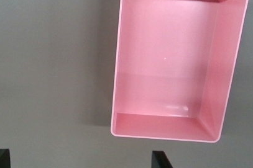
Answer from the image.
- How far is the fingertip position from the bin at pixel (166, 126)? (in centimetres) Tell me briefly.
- Around 44.9 centimeters to the bin at pixel (166, 126).
